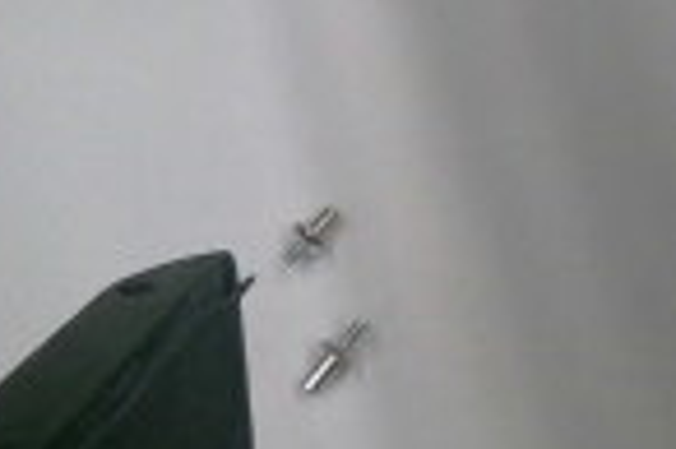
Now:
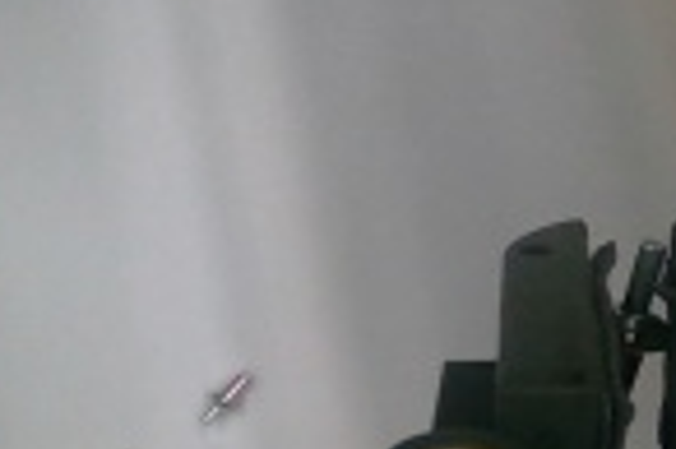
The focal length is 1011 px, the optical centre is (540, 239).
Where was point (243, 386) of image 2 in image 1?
[330, 221]
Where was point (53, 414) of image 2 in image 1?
[90, 261]
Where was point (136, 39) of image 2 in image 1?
out of view
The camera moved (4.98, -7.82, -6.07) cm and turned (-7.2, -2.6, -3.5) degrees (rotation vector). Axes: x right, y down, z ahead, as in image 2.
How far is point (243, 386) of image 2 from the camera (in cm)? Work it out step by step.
Same point in image 1: (330, 221)
Lens distortion: small
Corrected for the turn = (330, 221) rotated by (7.2, 2.6, 3.5) degrees = (381, 82)
Disparity in y = 82 - 386 = -304 px
Pixels from centre = 82 - 239 = -157 px
Depth = (focal length × move down - pixels from centre × move ahead) / disparity = (1011 × (-7.82) - (-157) × (-6.07)) / (-304) = (-7906.02 - 952.99) / (-304) = -8859.01 / (-304) = 29.1 cm
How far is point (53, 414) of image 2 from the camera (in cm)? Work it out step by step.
Same point in image 1: (90, 261)
Lens distortion: small
Corrected for the turn = (90, 261) rotated by (7.2, 2.6, 3.5) degrees = (144, 109)
Disparity in y = 109 - 414 = -305 px
Pixels from centre = 109 - 239 = -130 px
Depth = (focal length × move down - pixels from centre × move ahead) / disparity = (1011 × (-7.82) - (-130) × (-6.07)) / (-305) = (-7906.02 - 789.1) / (-305) = -8695.12 / (-305) = 28.5 cm
